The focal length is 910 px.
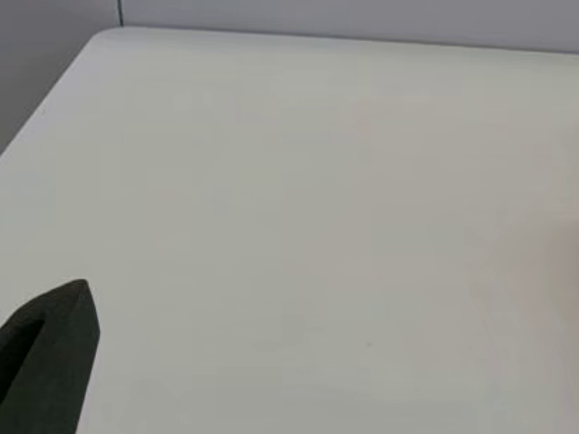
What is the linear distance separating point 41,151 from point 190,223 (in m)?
0.122

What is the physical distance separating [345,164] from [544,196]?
122mm

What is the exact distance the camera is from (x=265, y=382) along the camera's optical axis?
0.401 meters

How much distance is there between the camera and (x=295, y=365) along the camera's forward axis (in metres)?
0.410

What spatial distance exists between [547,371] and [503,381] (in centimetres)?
2.3

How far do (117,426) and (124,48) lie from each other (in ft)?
1.285

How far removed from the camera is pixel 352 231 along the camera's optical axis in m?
0.504

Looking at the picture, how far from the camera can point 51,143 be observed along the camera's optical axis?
580 millimetres

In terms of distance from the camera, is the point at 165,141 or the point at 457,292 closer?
the point at 457,292

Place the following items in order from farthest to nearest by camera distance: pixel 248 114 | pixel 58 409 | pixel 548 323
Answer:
pixel 248 114
pixel 548 323
pixel 58 409

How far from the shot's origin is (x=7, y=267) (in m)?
0.470

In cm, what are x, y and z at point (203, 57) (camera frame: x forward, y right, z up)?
(69.6, -6.0, 11.4)

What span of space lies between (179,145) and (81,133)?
0.063 meters

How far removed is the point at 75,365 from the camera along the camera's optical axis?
0.112m

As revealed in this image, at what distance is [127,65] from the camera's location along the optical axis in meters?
0.682

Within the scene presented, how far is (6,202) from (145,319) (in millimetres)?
133

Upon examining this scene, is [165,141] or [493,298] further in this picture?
[165,141]

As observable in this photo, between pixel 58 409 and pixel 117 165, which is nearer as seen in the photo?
pixel 58 409

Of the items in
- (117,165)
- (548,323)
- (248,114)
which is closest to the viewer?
(548,323)

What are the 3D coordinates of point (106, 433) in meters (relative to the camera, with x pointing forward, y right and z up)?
(0.375, -0.075, -0.089)

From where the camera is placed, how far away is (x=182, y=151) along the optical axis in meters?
0.575

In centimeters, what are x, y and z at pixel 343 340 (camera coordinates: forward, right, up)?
(42.6, 2.6, -5.8)

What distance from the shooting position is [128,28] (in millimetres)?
740
